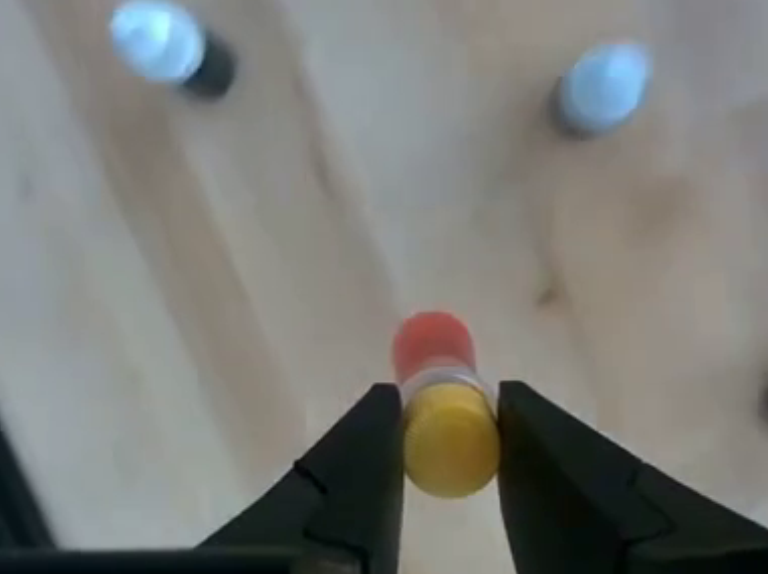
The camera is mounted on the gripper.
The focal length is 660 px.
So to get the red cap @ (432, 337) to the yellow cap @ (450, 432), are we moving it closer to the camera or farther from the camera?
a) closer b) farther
a) closer
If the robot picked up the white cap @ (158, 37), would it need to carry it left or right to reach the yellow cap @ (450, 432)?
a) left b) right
b) right
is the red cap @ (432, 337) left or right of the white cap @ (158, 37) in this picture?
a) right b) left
a) right
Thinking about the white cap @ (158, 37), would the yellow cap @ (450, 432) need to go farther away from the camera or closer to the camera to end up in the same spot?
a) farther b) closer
a) farther
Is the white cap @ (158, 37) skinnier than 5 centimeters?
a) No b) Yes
b) Yes
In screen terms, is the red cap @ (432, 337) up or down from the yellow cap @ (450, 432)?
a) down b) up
b) up
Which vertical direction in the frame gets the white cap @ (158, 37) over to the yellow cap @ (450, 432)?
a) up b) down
b) down
